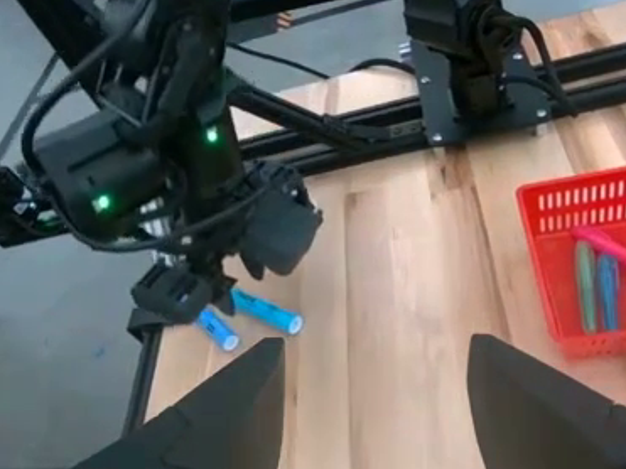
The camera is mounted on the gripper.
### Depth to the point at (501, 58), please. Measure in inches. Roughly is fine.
21 in.

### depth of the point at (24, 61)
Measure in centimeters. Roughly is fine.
348 cm.

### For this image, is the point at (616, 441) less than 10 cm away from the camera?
Yes.

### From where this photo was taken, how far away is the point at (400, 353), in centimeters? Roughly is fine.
46 cm.

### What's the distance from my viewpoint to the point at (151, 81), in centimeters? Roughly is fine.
34 cm.

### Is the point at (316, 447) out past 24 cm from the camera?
Yes.

